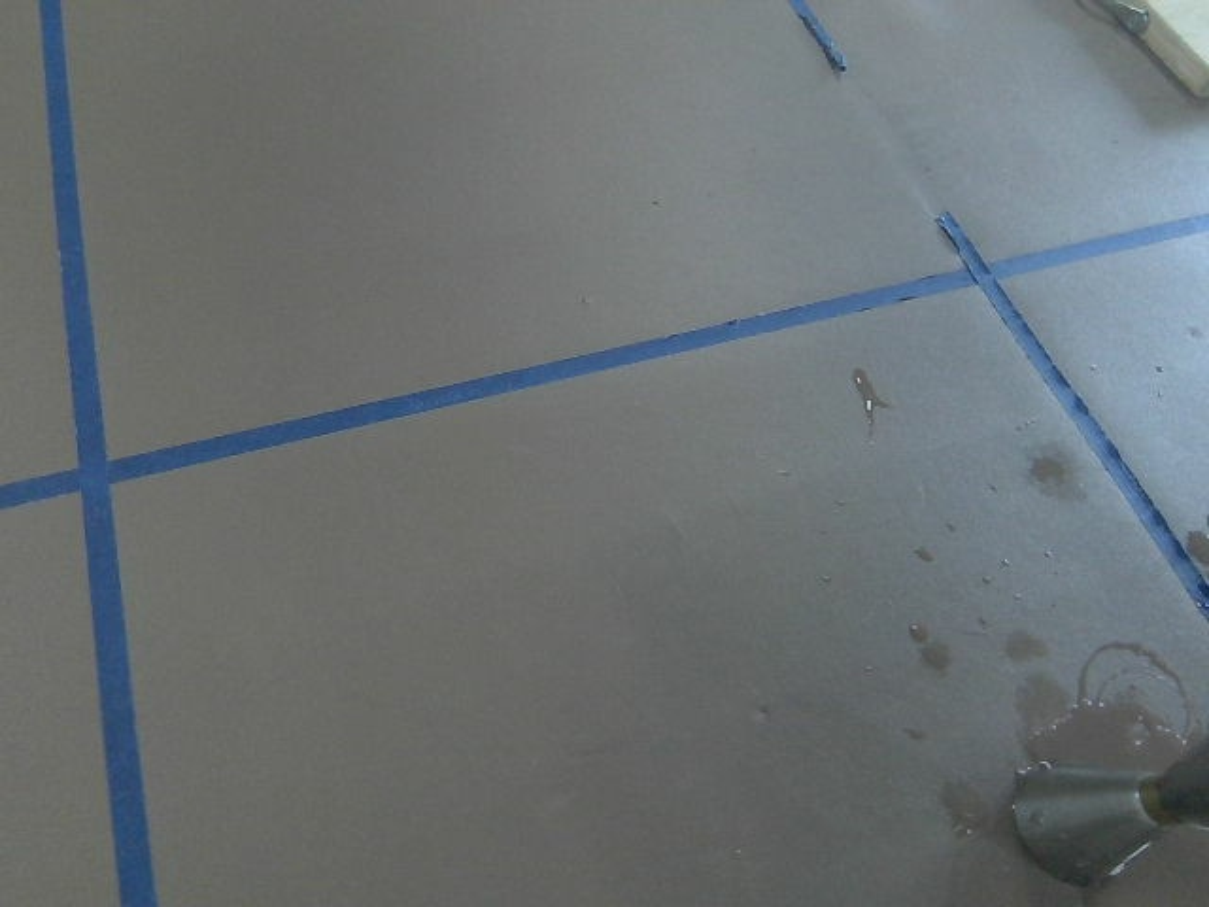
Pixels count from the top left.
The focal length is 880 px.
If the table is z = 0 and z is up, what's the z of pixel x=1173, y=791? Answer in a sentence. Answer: It's 5.8 cm up.
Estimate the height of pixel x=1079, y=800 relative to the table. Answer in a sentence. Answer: It's 2.1 cm up.
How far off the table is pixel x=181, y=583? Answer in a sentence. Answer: Its height is 0.0 cm.
